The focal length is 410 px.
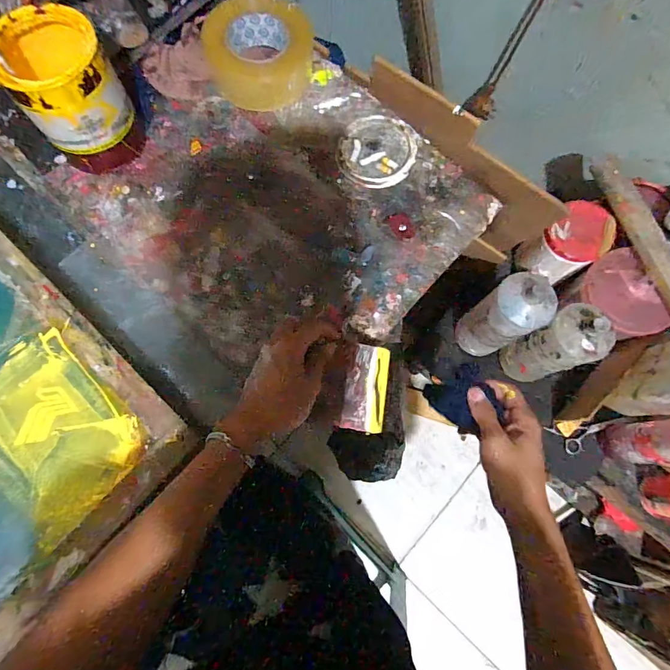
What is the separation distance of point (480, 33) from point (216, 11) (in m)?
0.426

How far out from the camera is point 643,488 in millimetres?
695

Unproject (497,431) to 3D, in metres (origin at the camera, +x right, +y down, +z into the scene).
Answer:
(0.157, 0.093, 0.405)

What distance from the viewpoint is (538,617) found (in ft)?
1.183

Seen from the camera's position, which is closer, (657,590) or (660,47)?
(660,47)

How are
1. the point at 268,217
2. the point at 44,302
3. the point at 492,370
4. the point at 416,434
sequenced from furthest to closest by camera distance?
the point at 416,434, the point at 492,370, the point at 268,217, the point at 44,302

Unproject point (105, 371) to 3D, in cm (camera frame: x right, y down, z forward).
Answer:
(-23.8, 3.7, 42.5)

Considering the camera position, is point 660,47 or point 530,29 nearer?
point 660,47

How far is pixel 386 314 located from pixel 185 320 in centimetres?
23.6

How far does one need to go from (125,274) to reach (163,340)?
0.098 m

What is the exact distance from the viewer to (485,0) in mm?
630

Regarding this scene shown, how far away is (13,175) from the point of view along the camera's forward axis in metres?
0.515

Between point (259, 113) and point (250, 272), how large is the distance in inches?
8.91

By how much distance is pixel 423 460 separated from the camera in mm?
1050

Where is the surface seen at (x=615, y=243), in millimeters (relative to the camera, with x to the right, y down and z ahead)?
(430, -141, 635)

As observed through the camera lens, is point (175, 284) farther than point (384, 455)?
No

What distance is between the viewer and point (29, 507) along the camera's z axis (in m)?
0.421

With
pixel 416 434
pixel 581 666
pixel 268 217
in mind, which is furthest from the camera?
pixel 416 434

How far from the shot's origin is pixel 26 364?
0.454m

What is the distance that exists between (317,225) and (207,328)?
18.5 centimetres

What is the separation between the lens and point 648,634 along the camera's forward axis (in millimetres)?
821

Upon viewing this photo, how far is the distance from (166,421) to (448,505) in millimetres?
822

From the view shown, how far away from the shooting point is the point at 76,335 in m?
0.431
